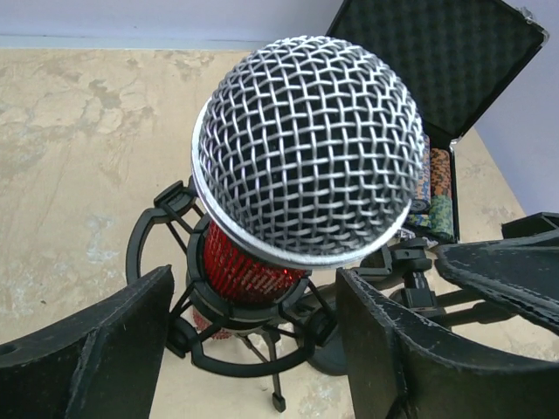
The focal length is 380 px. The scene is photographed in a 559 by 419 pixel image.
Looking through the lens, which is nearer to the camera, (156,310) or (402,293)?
(156,310)

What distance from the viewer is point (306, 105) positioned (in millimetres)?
70

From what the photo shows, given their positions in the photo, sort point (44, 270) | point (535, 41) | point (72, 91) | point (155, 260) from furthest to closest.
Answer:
point (535, 41)
point (72, 91)
point (155, 260)
point (44, 270)

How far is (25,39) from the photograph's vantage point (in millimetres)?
464

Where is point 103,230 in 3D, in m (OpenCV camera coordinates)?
(-0.194, 0.023, 0.409)

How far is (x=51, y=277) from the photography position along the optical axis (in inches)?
14.56

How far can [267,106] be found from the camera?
71 millimetres

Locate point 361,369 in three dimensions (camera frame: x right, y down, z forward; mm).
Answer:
(23, 45, 104)

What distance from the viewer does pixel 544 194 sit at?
28.90 inches

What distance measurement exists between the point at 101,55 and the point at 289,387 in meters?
0.48

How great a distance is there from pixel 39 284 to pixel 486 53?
26.64 inches

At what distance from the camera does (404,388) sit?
71 mm

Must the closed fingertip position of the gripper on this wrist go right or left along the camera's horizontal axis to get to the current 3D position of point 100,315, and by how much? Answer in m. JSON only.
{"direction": "left", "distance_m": 0.034}

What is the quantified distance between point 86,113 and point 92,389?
0.46 metres

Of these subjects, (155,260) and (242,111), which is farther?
(155,260)

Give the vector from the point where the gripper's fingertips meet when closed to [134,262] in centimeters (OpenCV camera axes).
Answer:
(-5.2, -0.3, 1.1)

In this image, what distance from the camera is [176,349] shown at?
0.15m

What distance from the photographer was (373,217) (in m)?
0.08

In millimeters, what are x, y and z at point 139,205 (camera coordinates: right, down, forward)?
(-165, -5, 437)

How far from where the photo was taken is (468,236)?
2.134ft

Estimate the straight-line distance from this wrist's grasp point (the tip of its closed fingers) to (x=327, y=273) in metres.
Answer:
0.36

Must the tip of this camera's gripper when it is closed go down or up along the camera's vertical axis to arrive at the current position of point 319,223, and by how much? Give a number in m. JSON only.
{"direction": "up", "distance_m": 0.023}

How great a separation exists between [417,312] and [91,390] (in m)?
0.14

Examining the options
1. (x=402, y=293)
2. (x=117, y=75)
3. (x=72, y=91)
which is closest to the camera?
(x=402, y=293)

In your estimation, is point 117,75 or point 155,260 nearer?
point 155,260

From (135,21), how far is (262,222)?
561 mm

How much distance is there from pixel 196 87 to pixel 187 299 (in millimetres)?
453
